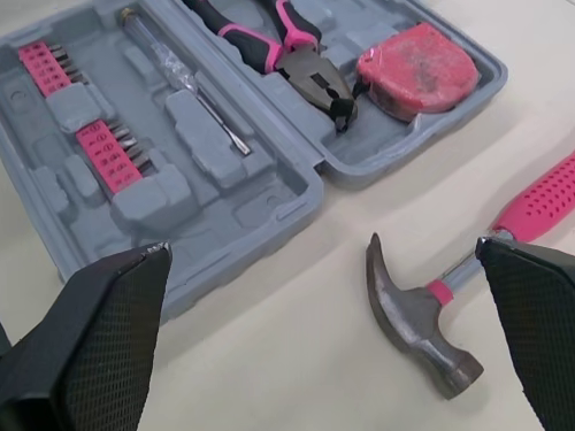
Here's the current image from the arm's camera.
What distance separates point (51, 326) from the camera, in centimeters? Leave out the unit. 6.3
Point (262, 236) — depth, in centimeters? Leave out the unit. 20.0
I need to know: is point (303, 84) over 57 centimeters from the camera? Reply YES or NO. NO
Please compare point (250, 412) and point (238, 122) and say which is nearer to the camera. point (250, 412)
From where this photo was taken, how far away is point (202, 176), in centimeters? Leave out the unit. 23.1
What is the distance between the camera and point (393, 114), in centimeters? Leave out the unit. 24.9
